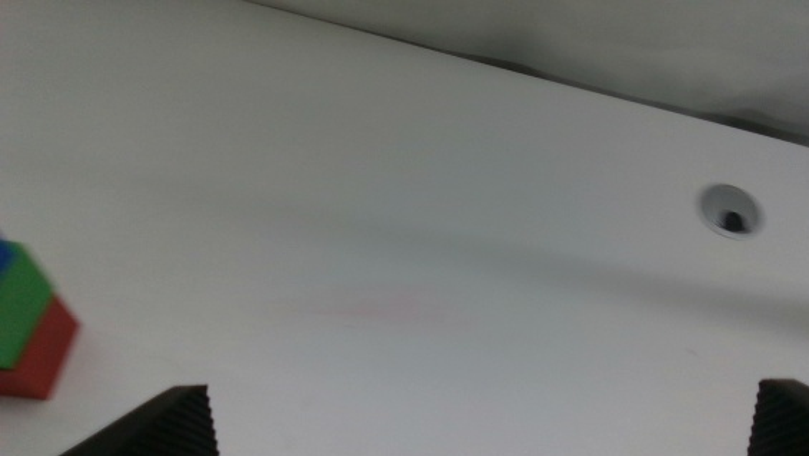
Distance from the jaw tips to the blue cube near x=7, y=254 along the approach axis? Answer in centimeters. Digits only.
19.8
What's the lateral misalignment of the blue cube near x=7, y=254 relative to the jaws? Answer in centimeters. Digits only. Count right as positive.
-22.9
